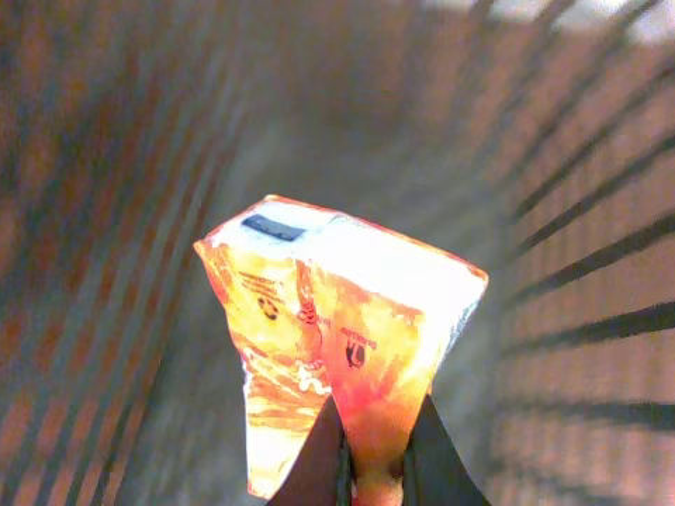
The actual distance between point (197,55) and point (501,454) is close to 31 cm.
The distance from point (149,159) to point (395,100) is 16 cm.
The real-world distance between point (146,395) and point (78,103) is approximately 19 cm.
